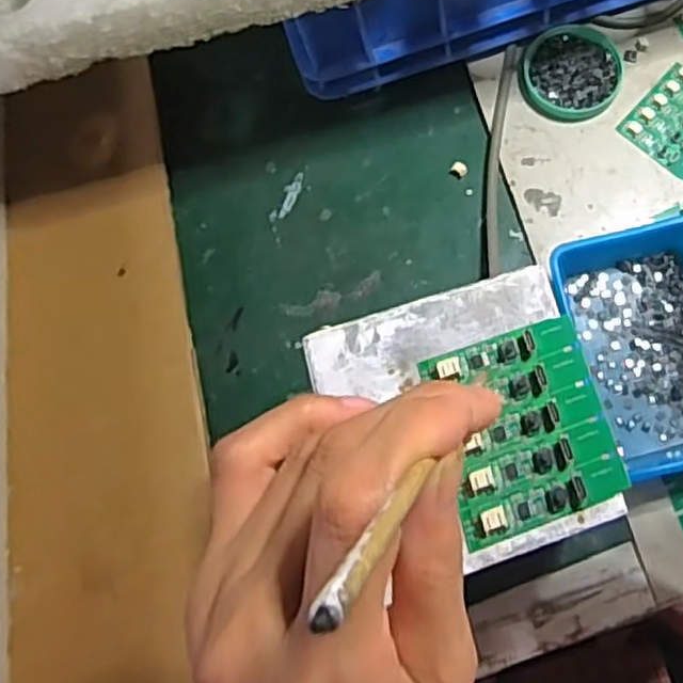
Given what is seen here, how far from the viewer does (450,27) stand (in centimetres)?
44.3

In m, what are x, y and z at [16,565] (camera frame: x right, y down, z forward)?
(-0.152, 0.102, 0.459)

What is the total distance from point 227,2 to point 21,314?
0.768 feet

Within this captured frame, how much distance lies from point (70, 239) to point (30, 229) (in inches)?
0.94

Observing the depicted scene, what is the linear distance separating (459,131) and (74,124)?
0.242 metres

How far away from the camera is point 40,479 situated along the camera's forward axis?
1.516 feet

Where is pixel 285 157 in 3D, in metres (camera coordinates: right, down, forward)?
(-0.034, -0.125, 0.494)

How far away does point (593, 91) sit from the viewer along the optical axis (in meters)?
0.441

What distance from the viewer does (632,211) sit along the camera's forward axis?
0.433 m

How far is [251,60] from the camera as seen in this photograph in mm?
508

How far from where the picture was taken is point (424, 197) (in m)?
0.468

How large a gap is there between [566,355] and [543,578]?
0.181 metres

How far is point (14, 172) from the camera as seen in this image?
50.0 cm

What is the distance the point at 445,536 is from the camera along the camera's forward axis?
0.621 feet

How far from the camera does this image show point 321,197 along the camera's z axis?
48.2 centimetres

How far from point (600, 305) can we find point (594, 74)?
15.8 cm

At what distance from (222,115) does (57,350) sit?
0.568 ft

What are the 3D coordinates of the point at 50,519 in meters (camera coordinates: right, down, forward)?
(-0.139, 0.081, 0.457)
